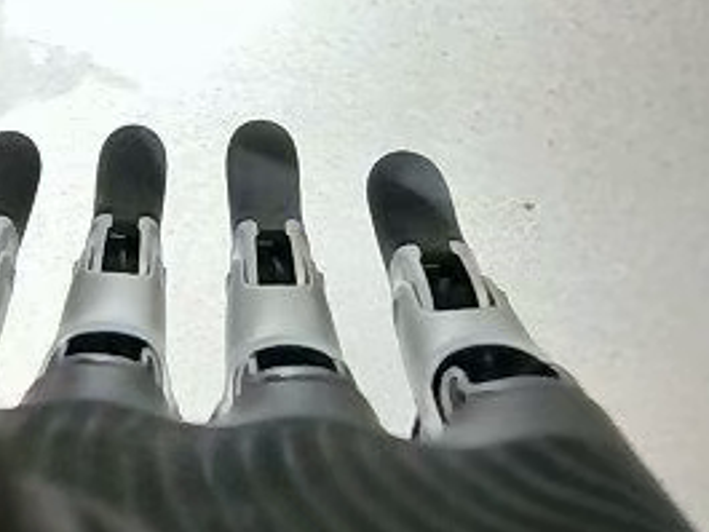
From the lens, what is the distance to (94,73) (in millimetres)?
512

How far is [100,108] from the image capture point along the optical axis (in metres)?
0.526

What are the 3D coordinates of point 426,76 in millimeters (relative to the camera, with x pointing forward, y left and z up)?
(565, -49, 130)

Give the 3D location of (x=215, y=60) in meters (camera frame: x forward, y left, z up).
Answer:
(0.528, 0.090, 0.139)

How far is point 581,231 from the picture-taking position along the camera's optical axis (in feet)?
2.137

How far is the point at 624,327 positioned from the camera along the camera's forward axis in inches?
27.73

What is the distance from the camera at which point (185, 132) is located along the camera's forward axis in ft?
1.812

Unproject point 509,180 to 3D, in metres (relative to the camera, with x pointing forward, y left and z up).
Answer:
(0.618, -0.107, 0.063)

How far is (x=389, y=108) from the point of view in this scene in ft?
1.875

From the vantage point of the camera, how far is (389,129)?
22.82 inches

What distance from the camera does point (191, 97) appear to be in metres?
0.539

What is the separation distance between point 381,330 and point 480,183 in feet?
0.463

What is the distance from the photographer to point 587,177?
630 millimetres

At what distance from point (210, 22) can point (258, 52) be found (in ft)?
0.128

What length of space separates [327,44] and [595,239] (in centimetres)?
25.3
